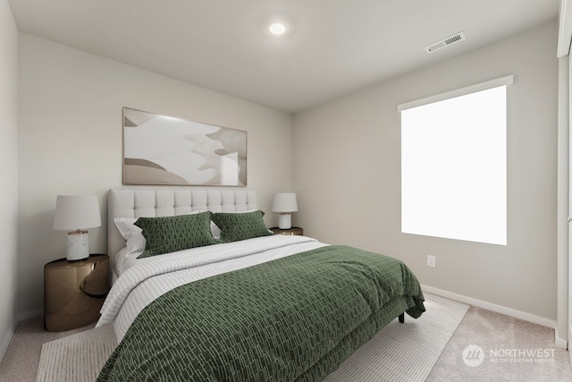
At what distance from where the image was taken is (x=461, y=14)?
202 cm

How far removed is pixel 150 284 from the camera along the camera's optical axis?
1.58 metres

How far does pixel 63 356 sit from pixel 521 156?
3.95 m

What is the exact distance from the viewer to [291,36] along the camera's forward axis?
7.43 feet

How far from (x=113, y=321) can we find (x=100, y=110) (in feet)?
6.81

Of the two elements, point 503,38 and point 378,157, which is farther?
point 378,157

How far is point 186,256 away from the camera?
82.0 inches

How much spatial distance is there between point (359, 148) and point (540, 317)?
2.41 metres

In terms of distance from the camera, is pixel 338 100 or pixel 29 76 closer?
pixel 29 76

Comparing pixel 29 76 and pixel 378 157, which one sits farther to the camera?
pixel 378 157

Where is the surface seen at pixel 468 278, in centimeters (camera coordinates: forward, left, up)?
(259, -185, -88)

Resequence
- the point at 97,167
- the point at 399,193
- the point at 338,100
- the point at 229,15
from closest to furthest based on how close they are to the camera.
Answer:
the point at 229,15
the point at 97,167
the point at 399,193
the point at 338,100

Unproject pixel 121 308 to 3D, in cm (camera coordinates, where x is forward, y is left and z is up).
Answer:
(160, 103, -73)

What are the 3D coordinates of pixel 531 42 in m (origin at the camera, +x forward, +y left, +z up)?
(2.22, -2.13, 1.29)

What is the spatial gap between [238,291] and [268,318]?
292 millimetres

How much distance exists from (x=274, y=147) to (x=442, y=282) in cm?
292

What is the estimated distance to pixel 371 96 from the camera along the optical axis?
3.35 metres

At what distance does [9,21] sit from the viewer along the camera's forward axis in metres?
1.94

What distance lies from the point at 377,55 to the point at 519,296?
2.61 meters

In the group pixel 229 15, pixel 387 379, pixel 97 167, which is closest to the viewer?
pixel 387 379

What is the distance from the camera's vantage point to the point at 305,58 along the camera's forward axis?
2.64 metres

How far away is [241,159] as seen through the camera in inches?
147

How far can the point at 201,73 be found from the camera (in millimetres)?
2973
